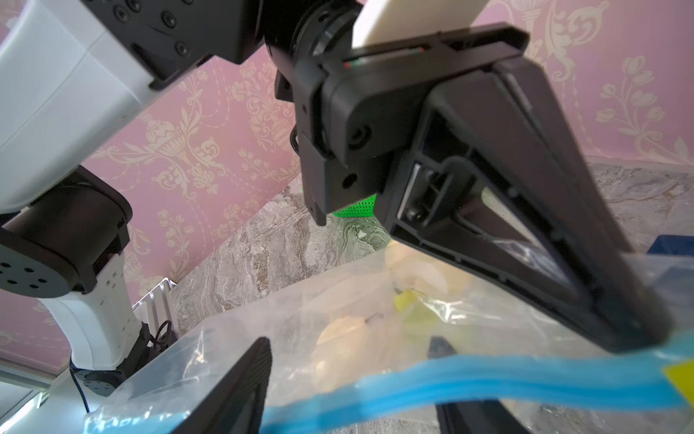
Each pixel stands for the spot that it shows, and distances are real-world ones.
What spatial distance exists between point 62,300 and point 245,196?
0.549 metres

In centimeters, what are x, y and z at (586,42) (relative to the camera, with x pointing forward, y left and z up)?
(36.5, -35.9, 23.8)

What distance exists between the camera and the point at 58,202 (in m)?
0.228

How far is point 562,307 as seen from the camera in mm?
75

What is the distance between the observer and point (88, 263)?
0.239m

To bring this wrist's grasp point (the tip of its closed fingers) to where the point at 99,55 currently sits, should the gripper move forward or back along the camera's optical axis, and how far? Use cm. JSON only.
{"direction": "forward", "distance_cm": 2.8}

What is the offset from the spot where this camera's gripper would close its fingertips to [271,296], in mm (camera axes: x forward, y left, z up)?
(383, 150, -103)

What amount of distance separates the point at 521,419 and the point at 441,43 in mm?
343

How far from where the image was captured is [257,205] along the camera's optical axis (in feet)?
2.702

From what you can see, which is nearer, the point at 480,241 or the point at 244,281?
the point at 480,241

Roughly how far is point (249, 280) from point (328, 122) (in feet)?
1.833

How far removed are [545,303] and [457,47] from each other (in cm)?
9.3

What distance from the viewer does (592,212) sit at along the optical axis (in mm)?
66

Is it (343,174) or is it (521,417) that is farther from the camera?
(521,417)

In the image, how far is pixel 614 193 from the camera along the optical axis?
379 millimetres

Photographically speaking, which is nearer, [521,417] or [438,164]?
[438,164]

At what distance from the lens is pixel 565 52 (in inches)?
15.25

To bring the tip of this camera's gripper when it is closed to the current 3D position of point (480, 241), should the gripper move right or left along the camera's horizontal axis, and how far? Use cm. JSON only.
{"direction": "right", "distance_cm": 5.3}

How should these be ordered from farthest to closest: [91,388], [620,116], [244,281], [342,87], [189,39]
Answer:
[244,281] > [620,116] > [91,388] > [189,39] > [342,87]

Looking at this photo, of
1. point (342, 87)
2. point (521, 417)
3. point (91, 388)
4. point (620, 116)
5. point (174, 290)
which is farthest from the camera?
point (174, 290)

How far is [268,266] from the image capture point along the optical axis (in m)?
0.568

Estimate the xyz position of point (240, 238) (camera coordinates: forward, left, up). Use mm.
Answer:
(687, 301, -68)

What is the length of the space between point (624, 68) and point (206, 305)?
2.788ft

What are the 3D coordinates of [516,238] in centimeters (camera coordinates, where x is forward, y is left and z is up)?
(9.6, -6.7, -0.9)

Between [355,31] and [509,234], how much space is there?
9.3cm

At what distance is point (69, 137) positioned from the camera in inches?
5.97

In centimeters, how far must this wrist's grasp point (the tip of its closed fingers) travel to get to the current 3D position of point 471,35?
12.6
